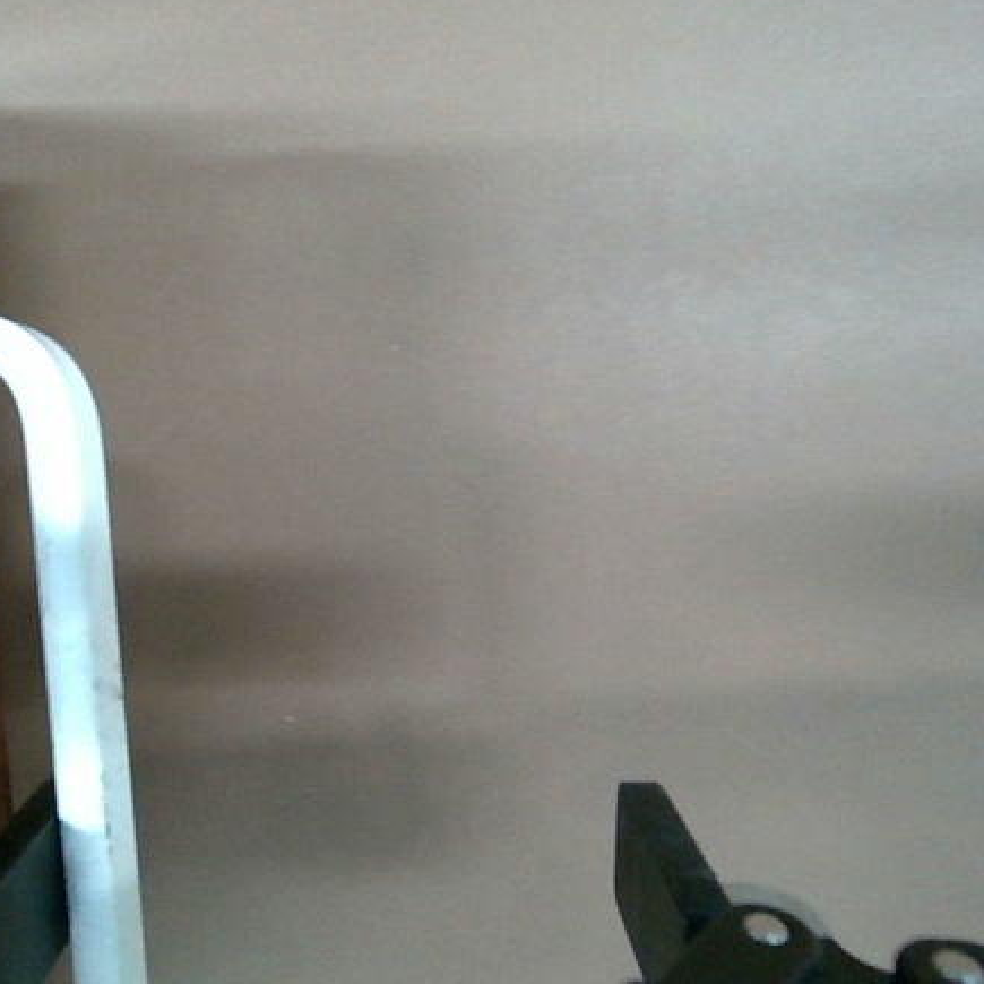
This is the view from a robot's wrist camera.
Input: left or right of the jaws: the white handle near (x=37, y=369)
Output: left
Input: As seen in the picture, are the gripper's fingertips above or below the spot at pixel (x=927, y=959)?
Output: above
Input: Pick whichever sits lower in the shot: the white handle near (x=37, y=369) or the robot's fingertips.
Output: the robot's fingertips
